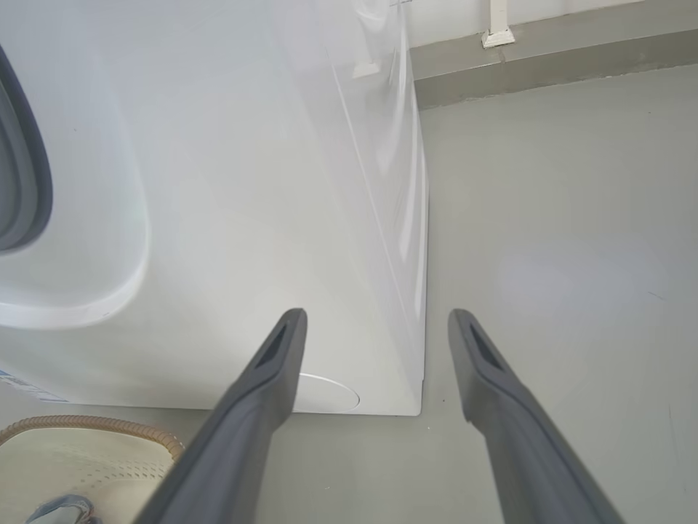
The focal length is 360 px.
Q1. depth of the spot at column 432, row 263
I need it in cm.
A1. 50.3 centimeters

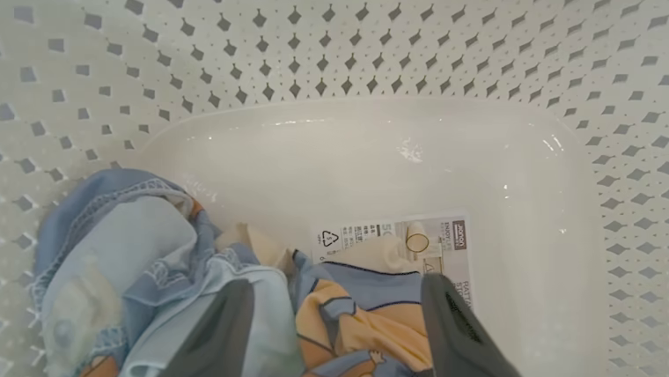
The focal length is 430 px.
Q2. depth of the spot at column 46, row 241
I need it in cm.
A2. 15.0 centimeters

